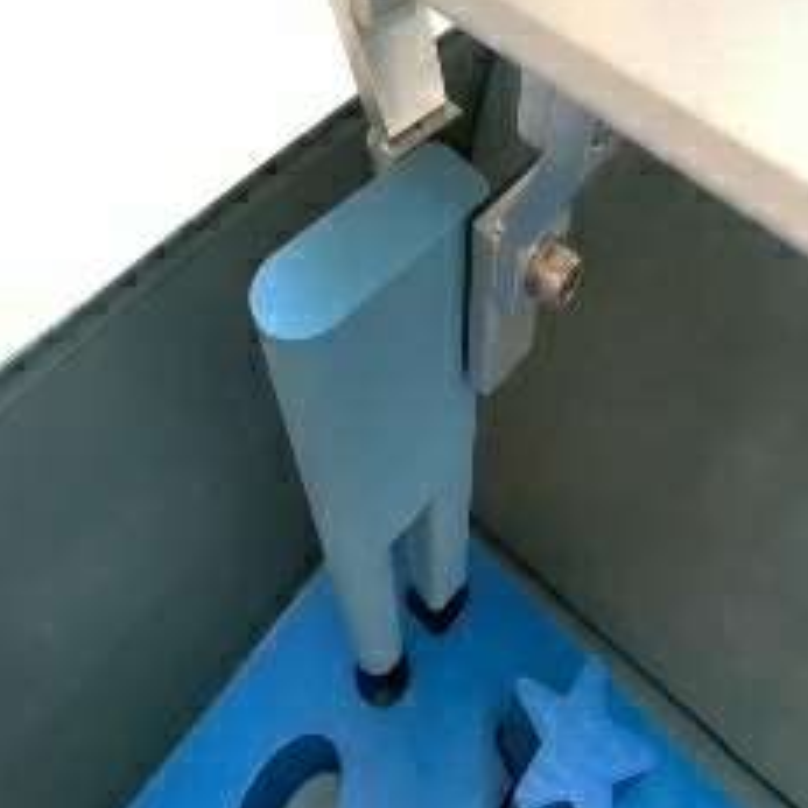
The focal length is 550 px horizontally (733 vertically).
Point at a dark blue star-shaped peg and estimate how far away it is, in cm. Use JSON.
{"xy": [571, 760], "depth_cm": 15.9}
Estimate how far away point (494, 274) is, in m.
0.120
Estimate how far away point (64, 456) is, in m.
0.189
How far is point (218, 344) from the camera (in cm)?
22.1
